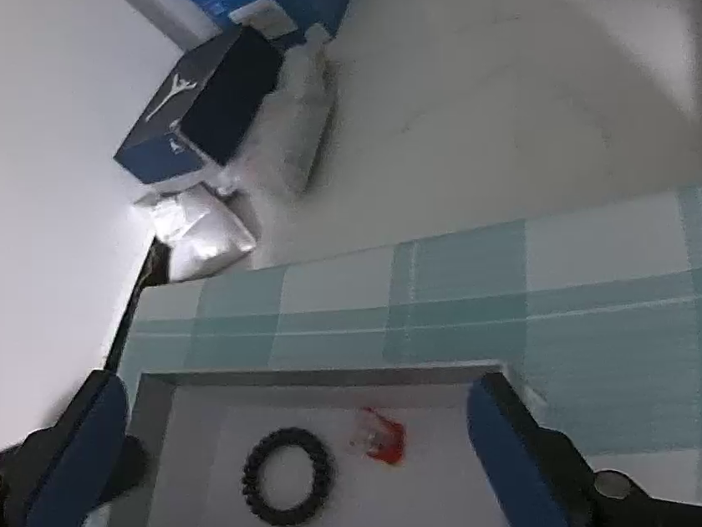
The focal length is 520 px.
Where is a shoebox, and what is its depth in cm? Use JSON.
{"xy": [195, 120], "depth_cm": 94.0}
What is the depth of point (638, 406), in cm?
15.9
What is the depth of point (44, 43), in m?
0.971
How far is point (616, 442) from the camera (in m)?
0.158
